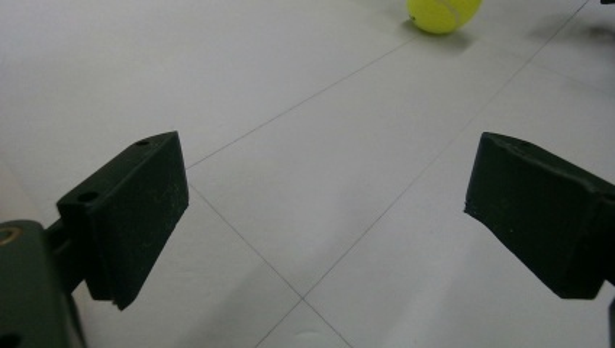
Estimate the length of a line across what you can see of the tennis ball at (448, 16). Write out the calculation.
Physical size: about 5.2 cm
Edge pixels: (411, 16), (472, 16)
Apparent size = 472 - 411 = 61 px
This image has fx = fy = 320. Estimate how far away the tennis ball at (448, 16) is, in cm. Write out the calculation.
Depth = focal length * physical size / apparent size = 320 * 5.2 / 61 = 27.3 cm
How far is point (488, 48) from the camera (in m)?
0.298
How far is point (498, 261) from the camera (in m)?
0.148
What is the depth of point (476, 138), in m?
0.208
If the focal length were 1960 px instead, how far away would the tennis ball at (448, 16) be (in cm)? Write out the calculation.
Depth = focal length * physical size / apparent size = 1960 * 5.2 / 61 = 167.1 cm
